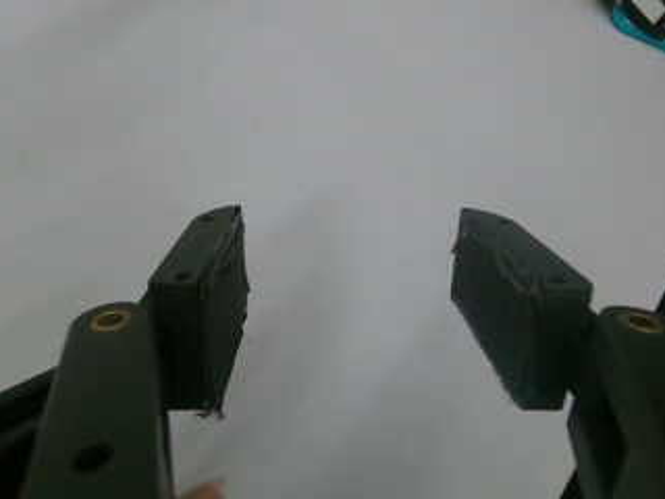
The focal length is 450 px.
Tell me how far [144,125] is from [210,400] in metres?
0.123

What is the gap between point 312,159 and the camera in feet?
0.577

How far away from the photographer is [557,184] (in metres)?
0.198

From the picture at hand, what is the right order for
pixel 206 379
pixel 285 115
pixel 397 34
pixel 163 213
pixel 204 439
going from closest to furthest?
pixel 206 379 < pixel 204 439 < pixel 163 213 < pixel 285 115 < pixel 397 34

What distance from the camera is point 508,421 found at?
0.515 feet

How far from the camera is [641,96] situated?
0.228 m

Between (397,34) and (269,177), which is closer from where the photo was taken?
(269,177)

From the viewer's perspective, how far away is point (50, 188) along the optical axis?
15.1cm

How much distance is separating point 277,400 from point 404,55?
0.157 m

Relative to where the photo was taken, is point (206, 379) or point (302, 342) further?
point (302, 342)

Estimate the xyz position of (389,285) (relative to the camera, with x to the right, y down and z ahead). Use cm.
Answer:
(2.1, 1.3, 16.5)

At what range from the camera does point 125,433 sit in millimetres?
51

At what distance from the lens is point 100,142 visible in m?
0.160

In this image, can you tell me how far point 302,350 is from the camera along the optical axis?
150 mm

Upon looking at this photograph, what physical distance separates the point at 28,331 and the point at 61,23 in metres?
0.121

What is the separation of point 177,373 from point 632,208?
0.207 metres

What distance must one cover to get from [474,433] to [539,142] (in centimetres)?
12.9

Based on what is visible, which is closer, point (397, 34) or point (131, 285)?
point (131, 285)

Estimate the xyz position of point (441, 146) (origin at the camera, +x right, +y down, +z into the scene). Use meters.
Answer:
(0.046, -0.043, 0.191)

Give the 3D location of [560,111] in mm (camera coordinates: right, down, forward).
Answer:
(107, -65, 213)

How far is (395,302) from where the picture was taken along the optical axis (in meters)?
0.163

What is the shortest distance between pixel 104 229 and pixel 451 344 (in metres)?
0.127

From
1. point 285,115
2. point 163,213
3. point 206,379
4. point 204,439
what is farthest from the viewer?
point 285,115
